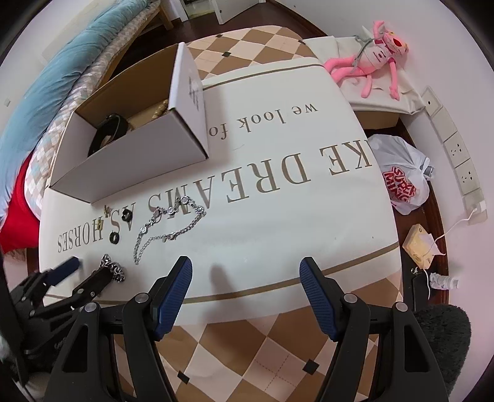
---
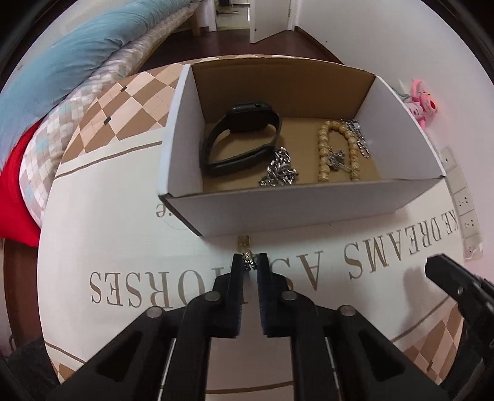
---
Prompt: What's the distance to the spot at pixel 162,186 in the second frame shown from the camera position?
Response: about 71 mm

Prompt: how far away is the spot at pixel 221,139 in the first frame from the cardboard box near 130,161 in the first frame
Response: about 88 mm

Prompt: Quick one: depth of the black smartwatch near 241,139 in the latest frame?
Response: about 166 mm

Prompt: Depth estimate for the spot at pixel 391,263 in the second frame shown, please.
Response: about 126 mm

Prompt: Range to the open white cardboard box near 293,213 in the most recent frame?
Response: about 105 mm

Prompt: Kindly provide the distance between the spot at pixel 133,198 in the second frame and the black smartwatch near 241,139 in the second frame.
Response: about 113 mm

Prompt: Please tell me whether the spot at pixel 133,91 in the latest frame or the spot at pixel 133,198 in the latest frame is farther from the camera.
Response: the spot at pixel 133,91 in the latest frame

